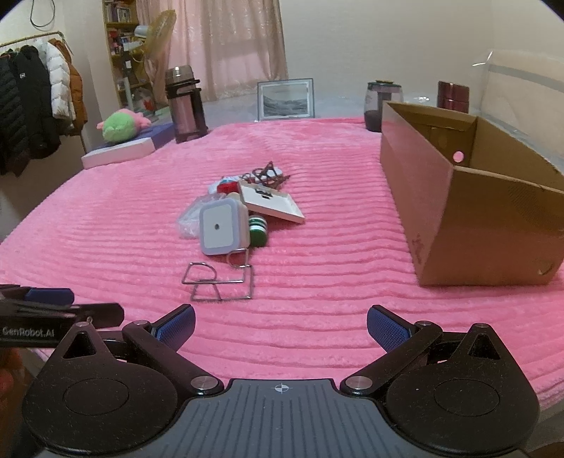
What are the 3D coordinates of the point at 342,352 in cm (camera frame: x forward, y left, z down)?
(20.0, -5.0, 9.0)

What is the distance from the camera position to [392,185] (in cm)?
37.5

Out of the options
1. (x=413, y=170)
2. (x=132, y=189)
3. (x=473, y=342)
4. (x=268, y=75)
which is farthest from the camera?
(x=268, y=75)

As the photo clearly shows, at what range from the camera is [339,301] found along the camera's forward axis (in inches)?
9.57

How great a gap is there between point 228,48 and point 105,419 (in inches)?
96.69

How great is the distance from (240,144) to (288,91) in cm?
38.2

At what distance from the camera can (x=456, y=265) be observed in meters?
0.217

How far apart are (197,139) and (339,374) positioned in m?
0.834

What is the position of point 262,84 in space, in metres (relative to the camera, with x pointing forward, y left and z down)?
(0.875, 0.074, -0.607)

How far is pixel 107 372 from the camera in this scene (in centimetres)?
5.2

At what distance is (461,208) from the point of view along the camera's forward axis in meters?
0.180

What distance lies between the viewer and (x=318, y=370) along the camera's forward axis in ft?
0.628

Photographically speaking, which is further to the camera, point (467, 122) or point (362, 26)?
point (362, 26)

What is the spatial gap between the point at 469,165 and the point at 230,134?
0.670m

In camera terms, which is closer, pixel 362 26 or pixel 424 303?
pixel 424 303

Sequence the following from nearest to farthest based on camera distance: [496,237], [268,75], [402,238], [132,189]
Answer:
1. [496,237]
2. [402,238]
3. [132,189]
4. [268,75]

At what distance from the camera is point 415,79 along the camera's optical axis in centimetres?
115.9

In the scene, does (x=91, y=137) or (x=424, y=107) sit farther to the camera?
(x=91, y=137)

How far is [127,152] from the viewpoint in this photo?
2.521ft

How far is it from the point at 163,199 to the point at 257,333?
1.238 feet

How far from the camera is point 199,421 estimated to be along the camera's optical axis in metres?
0.043

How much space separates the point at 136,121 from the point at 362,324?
1.017 meters

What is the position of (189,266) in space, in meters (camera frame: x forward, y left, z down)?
(0.307, 0.113, 0.027)
